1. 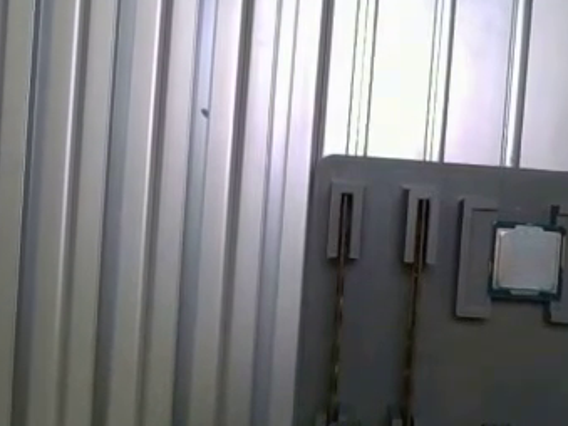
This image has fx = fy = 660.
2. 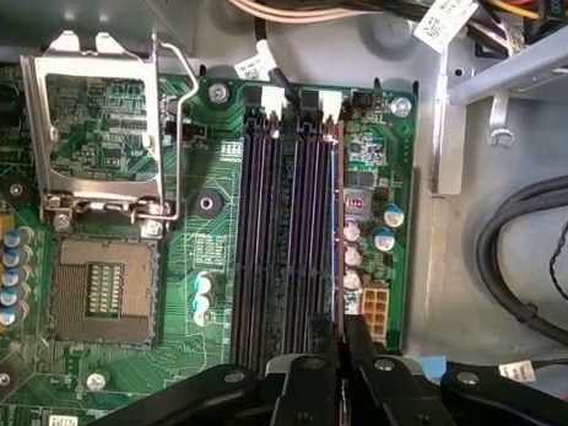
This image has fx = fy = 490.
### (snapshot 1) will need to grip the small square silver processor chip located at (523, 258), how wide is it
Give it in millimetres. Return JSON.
{"answer_mm": 34}

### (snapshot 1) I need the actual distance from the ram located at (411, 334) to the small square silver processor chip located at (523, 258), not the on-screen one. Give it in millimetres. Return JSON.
{"answer_mm": 66}

